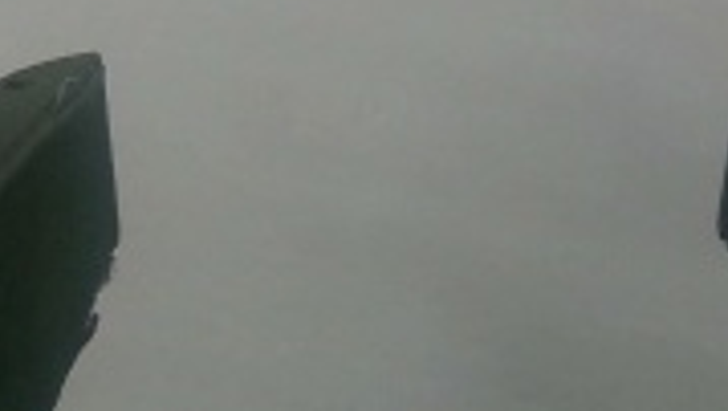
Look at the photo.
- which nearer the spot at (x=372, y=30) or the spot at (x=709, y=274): the spot at (x=709, y=274)
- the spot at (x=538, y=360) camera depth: 138 millimeters
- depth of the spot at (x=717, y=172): 150 millimeters
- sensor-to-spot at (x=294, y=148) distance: 155 millimeters
